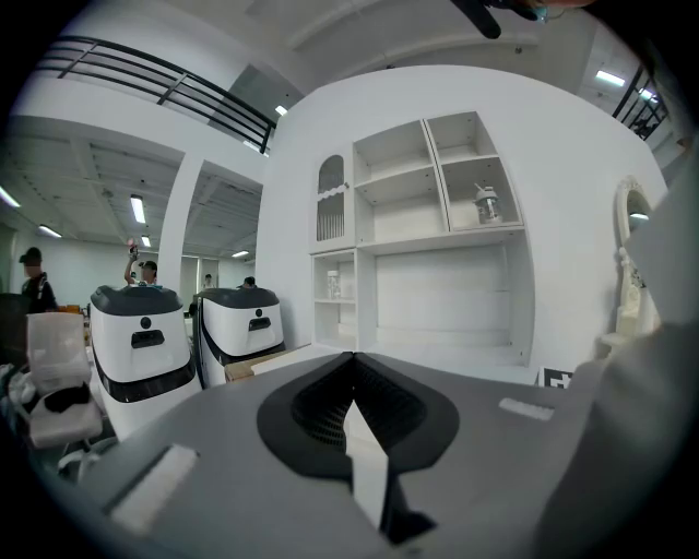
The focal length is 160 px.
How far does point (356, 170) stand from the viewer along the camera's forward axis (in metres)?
0.784

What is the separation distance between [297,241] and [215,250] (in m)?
5.201

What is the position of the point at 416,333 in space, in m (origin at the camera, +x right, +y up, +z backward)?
(0.341, -0.298, -0.795)

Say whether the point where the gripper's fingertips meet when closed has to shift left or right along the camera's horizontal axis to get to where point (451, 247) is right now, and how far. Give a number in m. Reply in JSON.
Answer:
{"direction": "right", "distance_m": 0.479}

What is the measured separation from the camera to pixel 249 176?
1.538m

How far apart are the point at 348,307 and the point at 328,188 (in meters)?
0.702

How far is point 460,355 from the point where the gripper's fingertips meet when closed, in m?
0.733

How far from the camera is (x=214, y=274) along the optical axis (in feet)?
15.615

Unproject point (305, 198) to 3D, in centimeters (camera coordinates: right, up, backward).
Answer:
(-37.3, 64.2, -125.3)

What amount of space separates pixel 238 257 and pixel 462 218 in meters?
6.174

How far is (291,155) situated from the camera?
1.443 metres

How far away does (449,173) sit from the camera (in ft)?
1.944

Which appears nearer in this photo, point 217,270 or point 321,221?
point 321,221

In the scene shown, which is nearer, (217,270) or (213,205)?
(213,205)

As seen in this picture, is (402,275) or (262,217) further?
(262,217)

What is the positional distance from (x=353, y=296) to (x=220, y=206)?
283.2cm

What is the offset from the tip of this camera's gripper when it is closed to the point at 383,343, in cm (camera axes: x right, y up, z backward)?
(17.1, -31.0, -73.2)

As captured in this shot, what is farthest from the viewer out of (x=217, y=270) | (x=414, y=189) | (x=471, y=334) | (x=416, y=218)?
(x=217, y=270)

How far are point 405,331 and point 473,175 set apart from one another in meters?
0.836

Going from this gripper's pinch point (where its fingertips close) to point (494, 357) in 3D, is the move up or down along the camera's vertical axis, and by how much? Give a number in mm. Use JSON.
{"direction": "down", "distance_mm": 281}

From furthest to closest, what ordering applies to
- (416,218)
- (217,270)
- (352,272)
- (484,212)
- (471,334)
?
1. (217,270)
2. (352,272)
3. (416,218)
4. (471,334)
5. (484,212)

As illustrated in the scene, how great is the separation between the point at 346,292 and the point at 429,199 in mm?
720

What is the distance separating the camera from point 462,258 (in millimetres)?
709

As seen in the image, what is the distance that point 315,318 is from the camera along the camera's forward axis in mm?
837

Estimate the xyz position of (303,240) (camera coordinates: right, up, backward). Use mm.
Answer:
(-369, 275, -1232)

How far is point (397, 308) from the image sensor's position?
870 millimetres

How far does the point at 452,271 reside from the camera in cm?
73.1
